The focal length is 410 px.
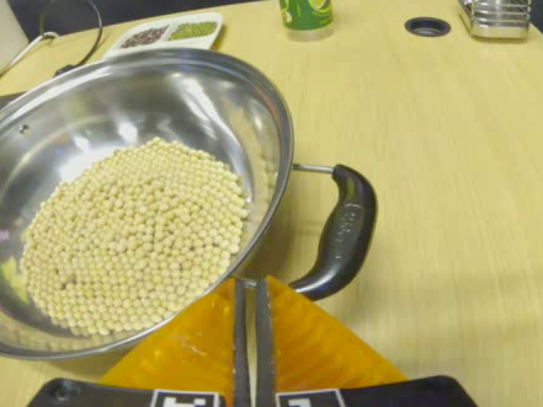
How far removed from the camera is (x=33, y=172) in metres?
0.30

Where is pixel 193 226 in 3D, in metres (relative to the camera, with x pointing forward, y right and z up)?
(0.255, -0.050, -0.018)

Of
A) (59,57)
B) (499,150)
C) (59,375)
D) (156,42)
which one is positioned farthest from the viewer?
(59,57)

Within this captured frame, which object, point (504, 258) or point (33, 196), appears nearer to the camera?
point (504, 258)

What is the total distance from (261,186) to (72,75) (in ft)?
0.68

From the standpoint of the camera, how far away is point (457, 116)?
295 millimetres

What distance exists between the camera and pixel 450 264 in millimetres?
215

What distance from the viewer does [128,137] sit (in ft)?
1.04

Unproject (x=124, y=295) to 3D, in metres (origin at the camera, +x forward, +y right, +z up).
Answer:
(0.228, -0.088, -0.068)

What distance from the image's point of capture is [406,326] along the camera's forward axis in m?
0.20

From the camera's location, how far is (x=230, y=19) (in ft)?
1.68

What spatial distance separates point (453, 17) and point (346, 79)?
21.0 centimetres

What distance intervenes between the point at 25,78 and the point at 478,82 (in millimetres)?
626

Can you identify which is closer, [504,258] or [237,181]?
[504,258]

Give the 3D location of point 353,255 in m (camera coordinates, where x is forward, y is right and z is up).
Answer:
(0.156, 0.033, -0.024)

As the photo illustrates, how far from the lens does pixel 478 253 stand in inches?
8.42

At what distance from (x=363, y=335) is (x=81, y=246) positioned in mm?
194

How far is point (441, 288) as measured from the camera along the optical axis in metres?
0.21

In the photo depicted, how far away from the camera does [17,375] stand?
200 millimetres

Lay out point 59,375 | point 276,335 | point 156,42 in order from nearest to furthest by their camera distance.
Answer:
point 276,335
point 59,375
point 156,42

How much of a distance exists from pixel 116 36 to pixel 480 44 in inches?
21.09

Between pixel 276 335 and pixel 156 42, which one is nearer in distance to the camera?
pixel 276 335

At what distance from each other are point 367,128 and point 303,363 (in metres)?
0.25
